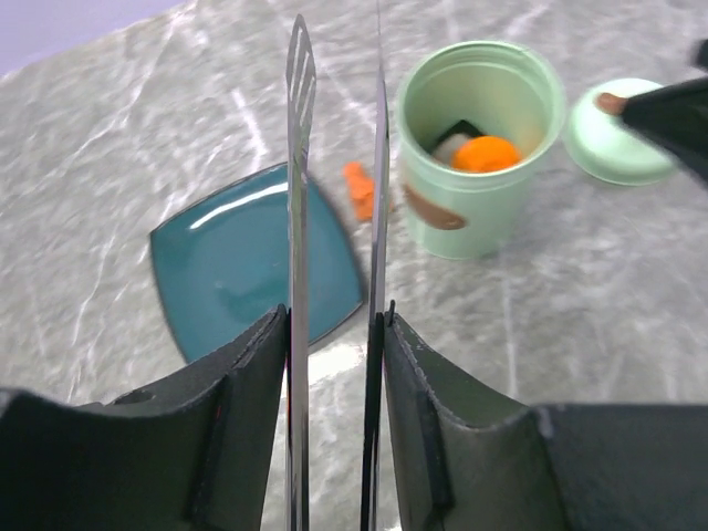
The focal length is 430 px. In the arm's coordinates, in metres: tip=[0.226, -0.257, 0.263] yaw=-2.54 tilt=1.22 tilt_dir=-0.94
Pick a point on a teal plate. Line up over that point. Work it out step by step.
Teal plate: at (238, 260)
Going straight down, the gripper lands at: (372, 381)
Error right in the image ≈ -0.129 m
Error up in the image ≈ 0.113 m
Image right, in the arm's axes = (cos(yaw), sin(yaw)) = (cos(-2.54), sin(-2.54)) = (-0.824, -0.566)
Image up, in the arm's axes = (-sin(yaw), cos(yaw)) = (0.566, -0.824)
Move = error right · image right + error up · image up = -0.129 · (-0.824, -0.566) + 0.113 · (0.566, -0.824) = (0.170, -0.020) m
Goal = tip + move = (0.226, -0.257) + (0.170, -0.020) = (0.396, -0.277) m
Length of the move = √(0.170² + (-0.020)²) = 0.171 m
Lined up already (within 0.02 m)? 0.171 ≥ 0.02, so no
